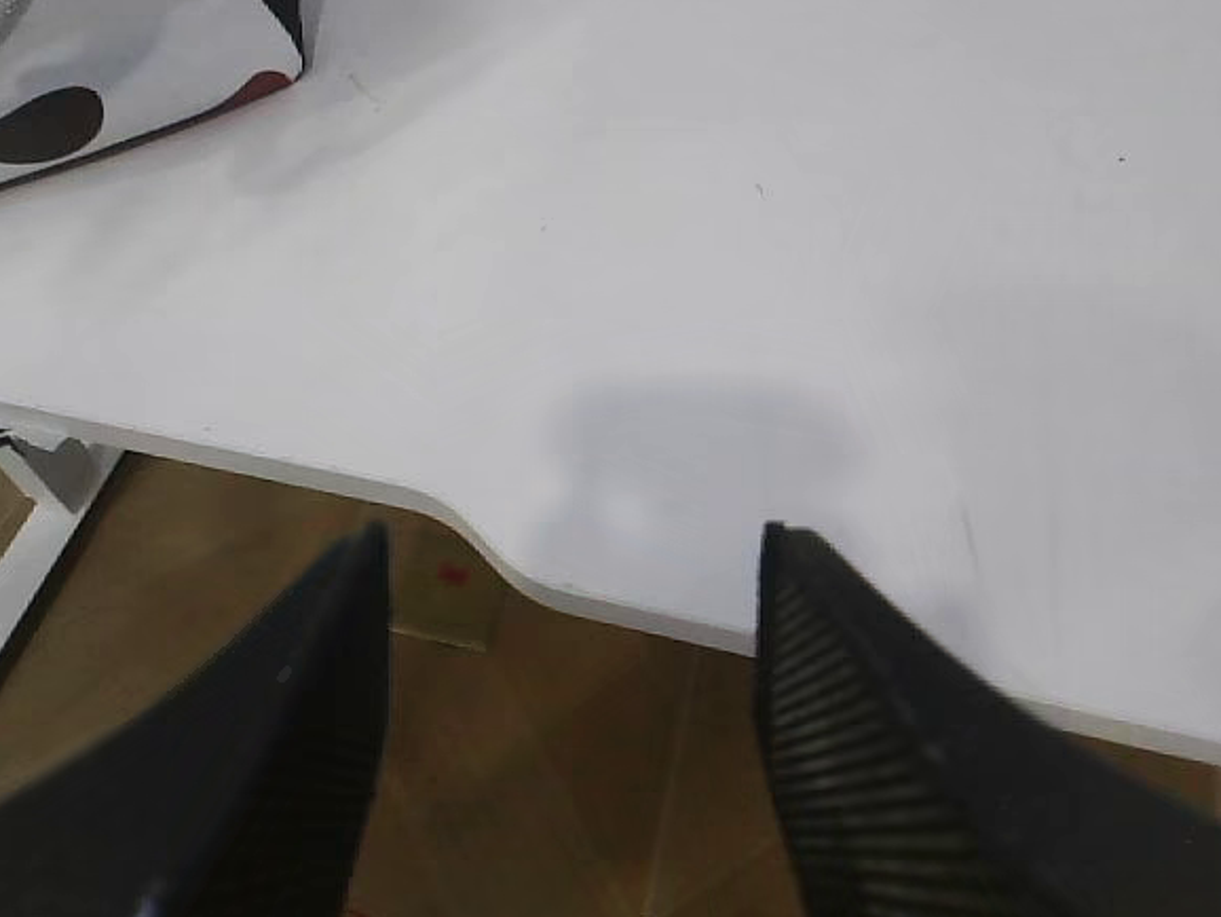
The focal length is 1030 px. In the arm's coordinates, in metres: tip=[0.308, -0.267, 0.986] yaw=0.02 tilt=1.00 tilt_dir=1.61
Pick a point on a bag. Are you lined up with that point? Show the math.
Bag: at (62, 34)
Where the gripper would land, going straight down: (577, 869)
Gap right in the picture ~ -0.200 m
Gap up in the picture ~ 0.301 m
Picture right, in the arm's axes = (cos(yaw), sin(yaw)) = (cos(0.02), sin(0.02)) = (1.000, 0.020)
Picture up, in the arm's axes = (-sin(yaw), cos(yaw)) = (-0.020, 1.000)
Move = gap right * picture right + gap up * picture up = -0.200 * (1.000, 0.020) + 0.301 * (-0.020, 1.000) = (-0.206, 0.297) m
Goal = tip + move = (0.308, -0.267) + (-0.206, 0.297) = (0.102, 0.030) m
Distance to move = sqrt((-0.206)**2 + 0.297**2) = 0.361 m
Lined up (within 0.02 m)? 0.361 >= 0.02, so no
